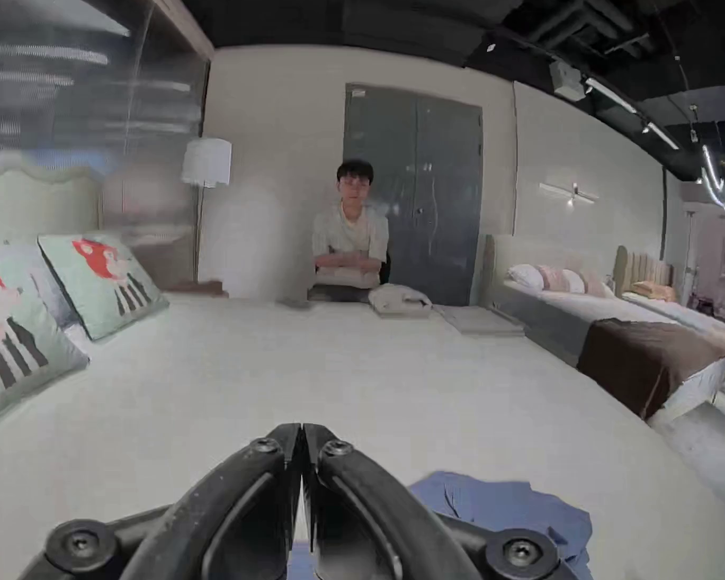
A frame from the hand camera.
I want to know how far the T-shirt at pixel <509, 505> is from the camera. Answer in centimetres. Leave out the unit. 32
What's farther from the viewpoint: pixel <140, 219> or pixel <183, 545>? pixel <140, 219>
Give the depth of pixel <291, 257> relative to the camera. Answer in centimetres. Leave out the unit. 270
